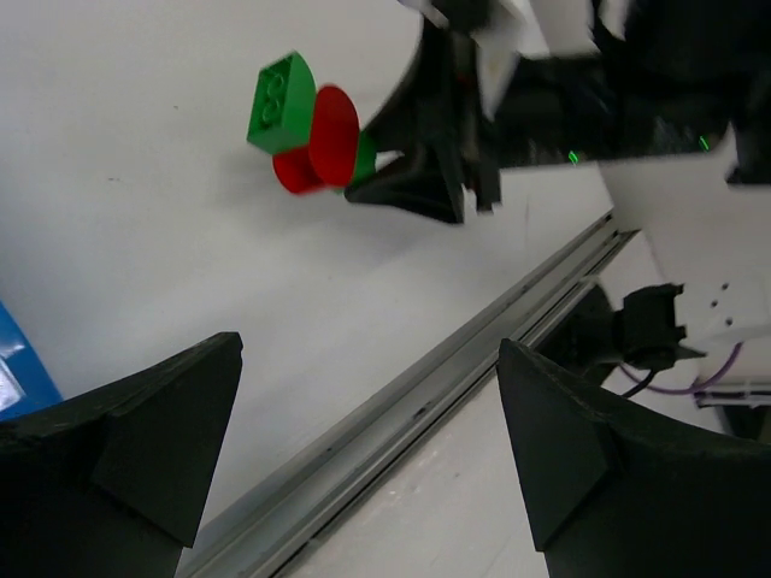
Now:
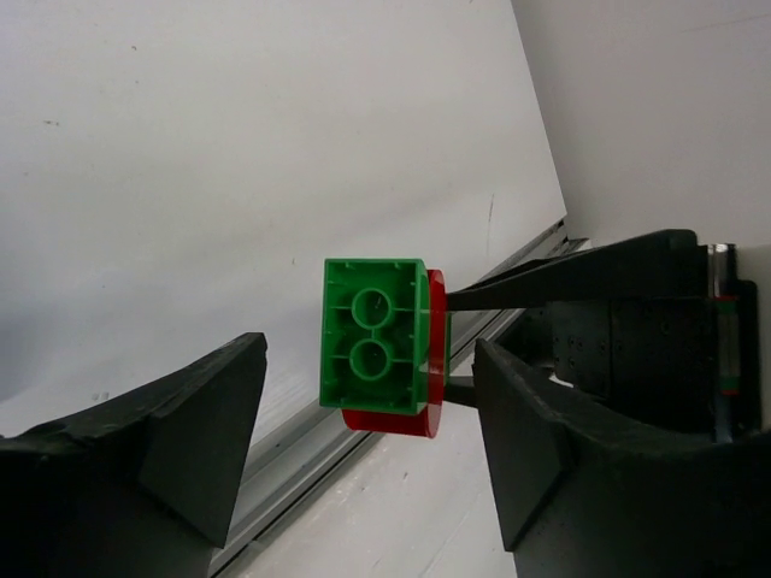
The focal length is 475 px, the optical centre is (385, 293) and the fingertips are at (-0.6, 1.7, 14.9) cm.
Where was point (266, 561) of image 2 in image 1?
[324, 557]
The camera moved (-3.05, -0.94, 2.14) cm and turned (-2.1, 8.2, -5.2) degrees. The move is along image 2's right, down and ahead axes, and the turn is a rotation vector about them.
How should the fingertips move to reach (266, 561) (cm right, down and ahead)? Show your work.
In image 1: (324, 557)
Lens distortion: small
Corrected for the turn = (324, 557) rotated by (2.1, -8.2, 5.2) degrees = (232, 533)
Shift in x = 232 - 266 = -34 px
Pixels from centre = 232 - 385 = -153 px
Depth = (focal length * move right - pixels from centre * move ahead) / shift = (475 * (-3.05) - (-153) * 2.14) / (-34) = (-1448.75 - (-327.42)) / (-34) = -1121.33 / (-34) = 33.0 cm
Right of the camera: about -8.3 cm
Down from the camera: about 18.9 cm
Offset = (right, down, depth) - fingertips = (-8.3, 18.9, 33.0) - (-0.6, 1.7, 14.9) = (-7.7, 17.2, 18.1) cm
Between the fingers? no
